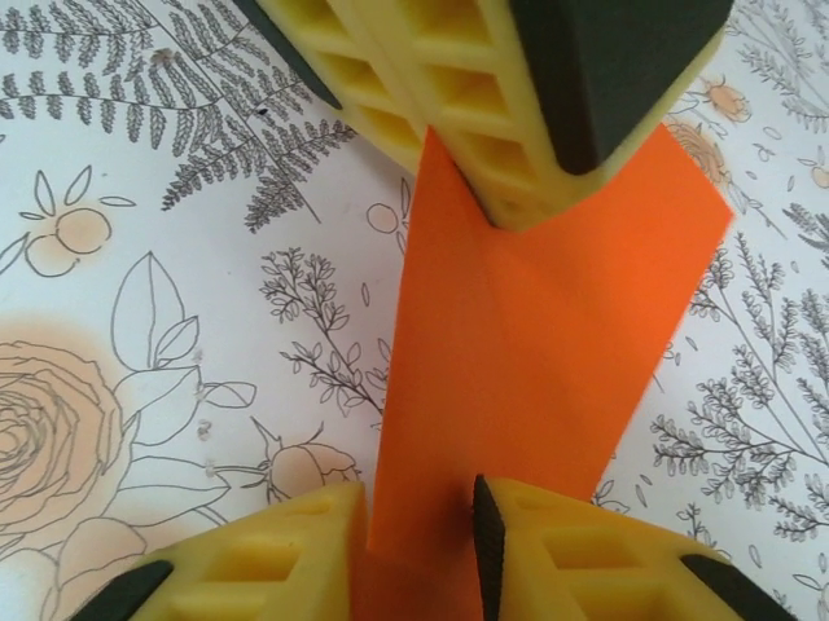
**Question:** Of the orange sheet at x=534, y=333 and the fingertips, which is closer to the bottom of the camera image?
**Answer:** The fingertips.

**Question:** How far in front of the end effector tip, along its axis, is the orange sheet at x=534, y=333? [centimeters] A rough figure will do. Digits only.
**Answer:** 3

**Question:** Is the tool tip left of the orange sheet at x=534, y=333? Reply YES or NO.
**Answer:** YES.

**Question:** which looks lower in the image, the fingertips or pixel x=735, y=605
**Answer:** Pixel x=735, y=605.

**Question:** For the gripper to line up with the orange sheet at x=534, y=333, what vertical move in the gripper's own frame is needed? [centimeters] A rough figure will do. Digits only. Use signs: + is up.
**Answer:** 2

